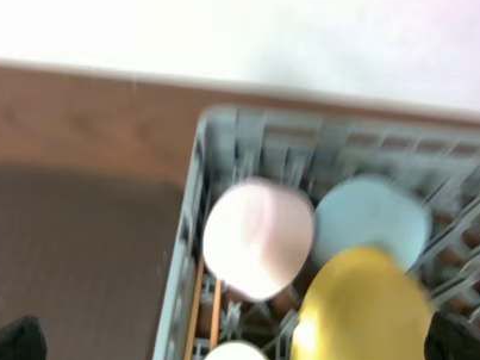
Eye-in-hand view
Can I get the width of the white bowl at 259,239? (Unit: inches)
A gripper closing on the white bowl at 259,239 needs an opening of about 4.2 in.
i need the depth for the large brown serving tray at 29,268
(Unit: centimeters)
Seen from the camera, the large brown serving tray at 29,268 lies at a depth of 44.1 cm.
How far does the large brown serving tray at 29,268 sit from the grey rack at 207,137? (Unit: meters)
The estimated distance from the large brown serving tray at 29,268 to the grey rack at 207,137 is 0.254 m.
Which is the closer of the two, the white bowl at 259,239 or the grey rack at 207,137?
In the depth comparison of the white bowl at 259,239 and the grey rack at 207,137, the closer one is the white bowl.
